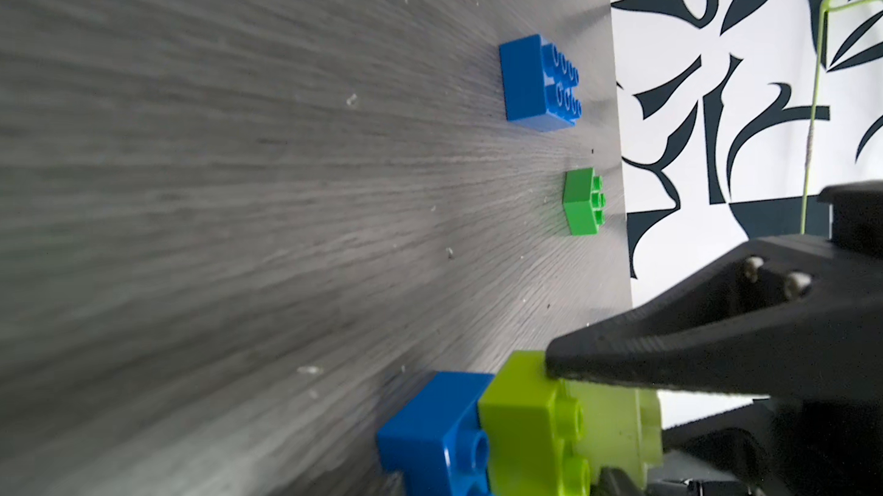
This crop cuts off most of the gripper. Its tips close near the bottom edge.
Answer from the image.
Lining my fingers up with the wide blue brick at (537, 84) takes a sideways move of 19 millimeters to the right.
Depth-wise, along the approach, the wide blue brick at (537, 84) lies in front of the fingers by 122 millimeters.
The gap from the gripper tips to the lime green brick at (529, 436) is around 16 millimeters.
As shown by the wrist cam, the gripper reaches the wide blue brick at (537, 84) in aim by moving up.
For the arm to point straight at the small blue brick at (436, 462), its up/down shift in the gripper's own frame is 15 millimeters up.
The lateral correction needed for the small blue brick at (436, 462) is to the left.
